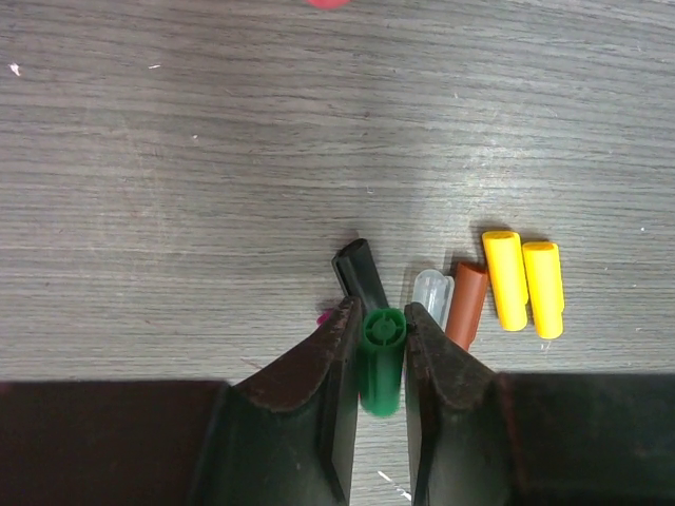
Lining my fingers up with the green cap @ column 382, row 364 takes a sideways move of 0.1 cm right.
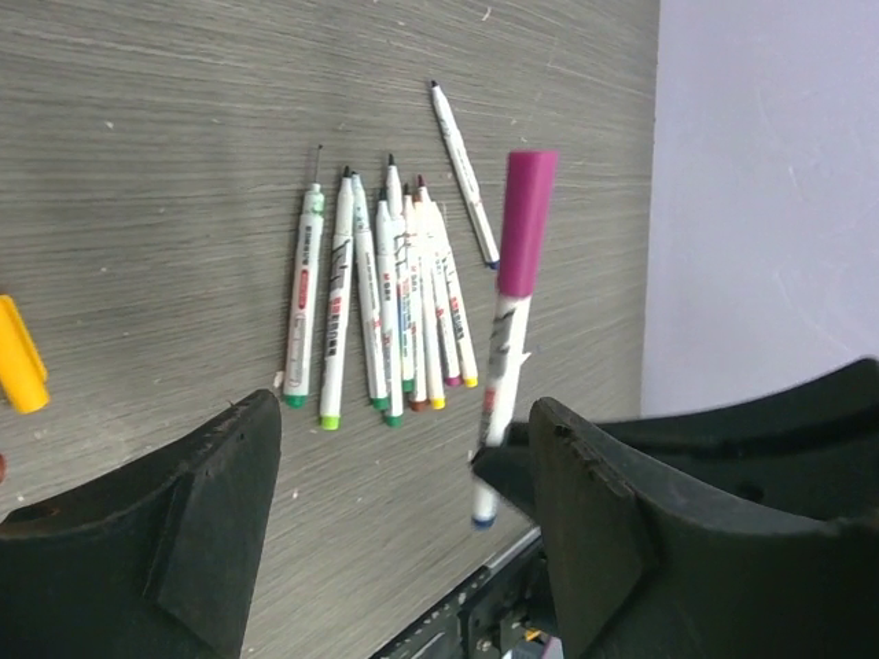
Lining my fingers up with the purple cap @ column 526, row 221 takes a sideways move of 3.2 cm right.
